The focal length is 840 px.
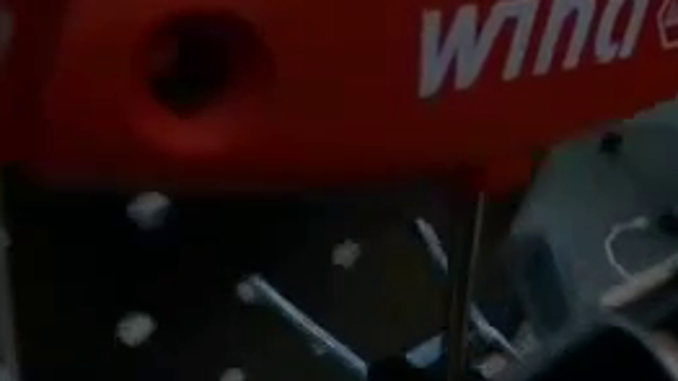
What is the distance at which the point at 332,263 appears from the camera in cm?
21.4

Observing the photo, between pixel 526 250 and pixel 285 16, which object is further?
pixel 526 250

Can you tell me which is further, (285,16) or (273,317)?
(273,317)

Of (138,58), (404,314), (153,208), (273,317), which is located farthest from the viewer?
(404,314)

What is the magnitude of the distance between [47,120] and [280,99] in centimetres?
2.0

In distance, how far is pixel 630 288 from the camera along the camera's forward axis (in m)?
0.430

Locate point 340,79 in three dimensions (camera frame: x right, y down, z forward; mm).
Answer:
(0, -10, 75)

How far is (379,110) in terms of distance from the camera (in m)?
0.077

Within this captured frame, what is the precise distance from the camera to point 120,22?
0.228 feet

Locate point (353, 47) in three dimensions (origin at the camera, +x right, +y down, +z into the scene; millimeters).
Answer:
(1, -12, 74)

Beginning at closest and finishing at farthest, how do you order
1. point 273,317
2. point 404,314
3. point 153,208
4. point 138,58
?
point 138,58 < point 153,208 < point 273,317 < point 404,314

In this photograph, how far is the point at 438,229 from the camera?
240 mm

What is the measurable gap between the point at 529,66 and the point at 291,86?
2.4 centimetres

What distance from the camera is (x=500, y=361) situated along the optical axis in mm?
197

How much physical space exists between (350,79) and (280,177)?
0.011m

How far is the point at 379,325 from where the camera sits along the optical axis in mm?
249

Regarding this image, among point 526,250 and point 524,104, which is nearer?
point 524,104

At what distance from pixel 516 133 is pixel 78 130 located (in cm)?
4.1

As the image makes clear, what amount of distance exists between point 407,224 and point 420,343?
6.4 cm

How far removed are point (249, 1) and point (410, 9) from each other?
1.4 centimetres

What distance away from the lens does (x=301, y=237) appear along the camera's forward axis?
0.200 m

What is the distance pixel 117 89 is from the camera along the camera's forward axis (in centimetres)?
7.1

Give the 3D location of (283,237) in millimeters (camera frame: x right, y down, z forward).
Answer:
(-13, 11, 195)
